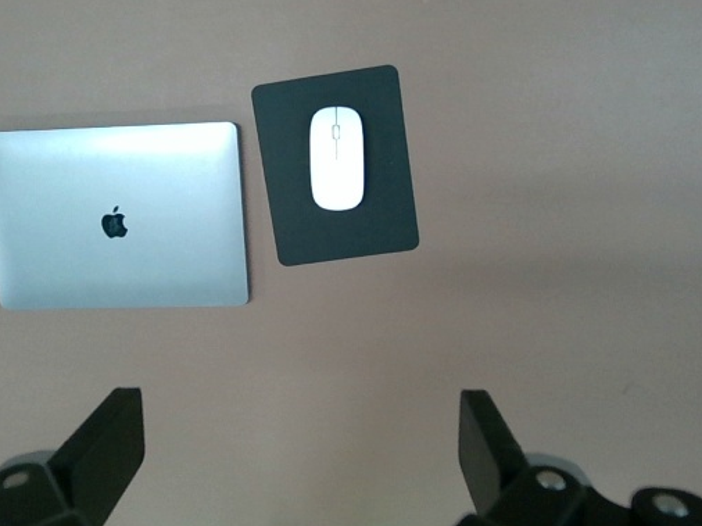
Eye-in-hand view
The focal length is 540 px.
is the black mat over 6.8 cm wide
yes
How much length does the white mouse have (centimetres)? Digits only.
11.2
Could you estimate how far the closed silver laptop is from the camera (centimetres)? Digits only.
62.0
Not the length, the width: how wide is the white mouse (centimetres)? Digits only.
5.9
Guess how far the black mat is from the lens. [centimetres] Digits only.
62.2
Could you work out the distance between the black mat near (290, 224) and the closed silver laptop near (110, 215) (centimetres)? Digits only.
20.9
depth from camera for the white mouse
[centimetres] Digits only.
58.8
